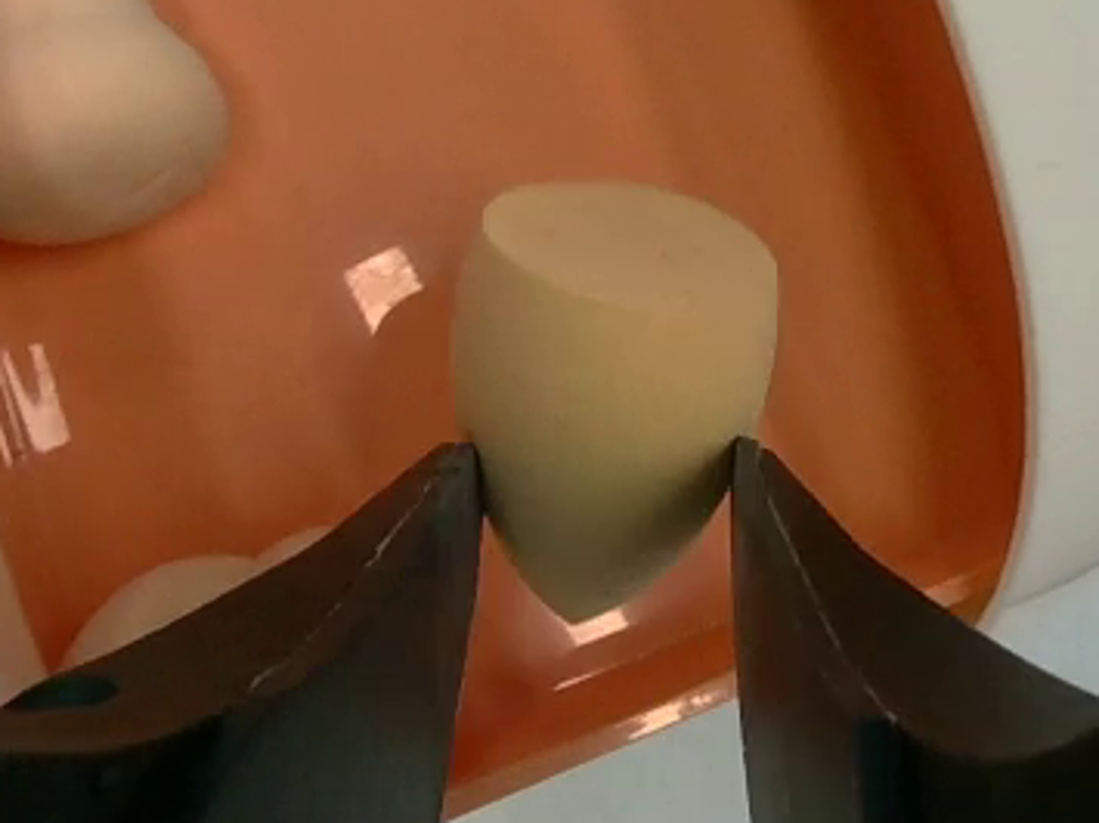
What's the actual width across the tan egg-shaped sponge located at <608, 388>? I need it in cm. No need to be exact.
4

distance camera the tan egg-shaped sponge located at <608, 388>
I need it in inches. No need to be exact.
5

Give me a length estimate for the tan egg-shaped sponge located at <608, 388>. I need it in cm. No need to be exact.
5

